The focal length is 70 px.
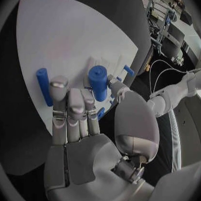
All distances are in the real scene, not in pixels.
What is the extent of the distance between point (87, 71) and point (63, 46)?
0.07 metres

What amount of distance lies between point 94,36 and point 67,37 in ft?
0.16

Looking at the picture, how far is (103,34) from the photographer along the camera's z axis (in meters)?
0.10

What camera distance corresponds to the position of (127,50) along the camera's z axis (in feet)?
0.60

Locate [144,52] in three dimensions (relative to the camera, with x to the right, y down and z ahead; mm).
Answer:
(315, -273, 352)

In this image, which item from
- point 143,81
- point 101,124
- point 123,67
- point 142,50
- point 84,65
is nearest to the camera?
point 84,65

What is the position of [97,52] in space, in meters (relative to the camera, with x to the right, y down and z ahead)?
(-0.006, -0.076, 0.115)

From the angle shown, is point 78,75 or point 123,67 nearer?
point 78,75

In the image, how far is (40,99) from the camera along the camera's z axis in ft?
0.27

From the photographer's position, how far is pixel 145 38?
0.24 meters

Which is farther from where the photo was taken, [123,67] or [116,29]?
[123,67]

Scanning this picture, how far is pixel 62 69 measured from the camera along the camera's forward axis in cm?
8.8

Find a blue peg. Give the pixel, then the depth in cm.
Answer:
(44, 85), 7.3 cm

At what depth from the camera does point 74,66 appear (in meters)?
0.10

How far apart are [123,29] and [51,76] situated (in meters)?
0.18

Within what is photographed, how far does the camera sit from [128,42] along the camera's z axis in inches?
6.35

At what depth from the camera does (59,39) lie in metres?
0.06

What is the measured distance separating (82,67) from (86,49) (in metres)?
0.03
